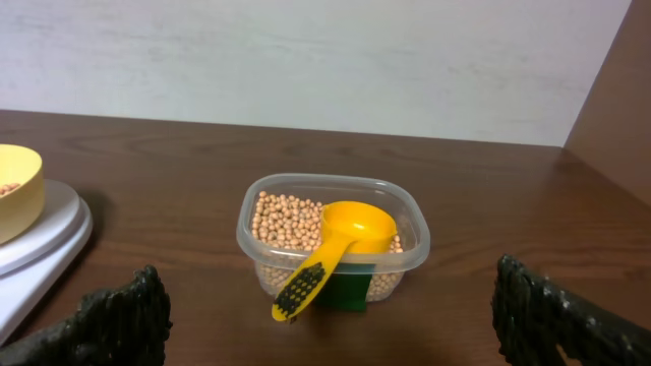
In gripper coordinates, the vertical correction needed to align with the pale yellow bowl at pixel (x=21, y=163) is 3.6 centimeters down.
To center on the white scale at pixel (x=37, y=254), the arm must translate left.
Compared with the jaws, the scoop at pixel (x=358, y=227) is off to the right.
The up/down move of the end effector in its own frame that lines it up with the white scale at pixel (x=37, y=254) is 9.5 centimeters down.
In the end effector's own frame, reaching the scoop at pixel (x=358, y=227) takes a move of 3.1 centimeters right, 8.8 centimeters down and 18.0 centimeters forward.
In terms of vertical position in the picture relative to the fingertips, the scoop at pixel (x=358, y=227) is further up.
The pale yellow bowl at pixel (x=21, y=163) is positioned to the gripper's left.
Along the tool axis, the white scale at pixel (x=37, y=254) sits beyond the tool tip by 14.5 centimeters.
